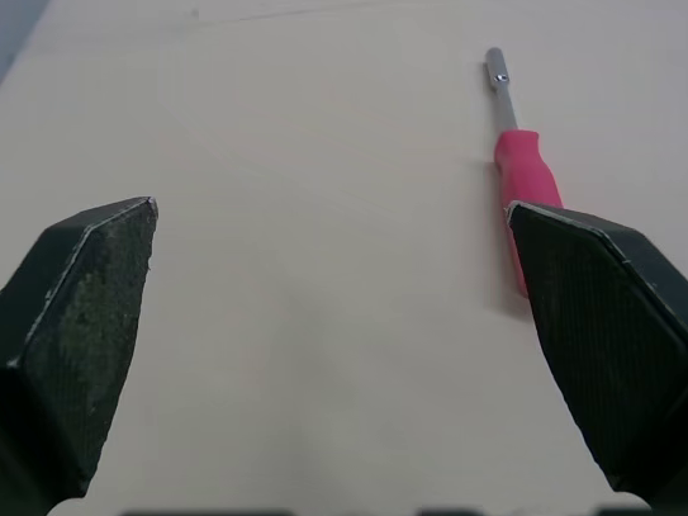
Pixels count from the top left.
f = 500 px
* **d(the spot at [471, 165], the spot at [112, 216]) (m):** 0.201
* **range to the spot at [664, 260] (m):** 0.067
* **the spot at [523, 165] camera depth (m):** 0.221
* **proximity winner the spot at [471, 165] vs the spot at [112, 216]:** spot at [112, 216]
* **depth of the spot at [110, 403] (m):** 0.073
* **camera range to the spot at [115, 252] (m):** 0.076
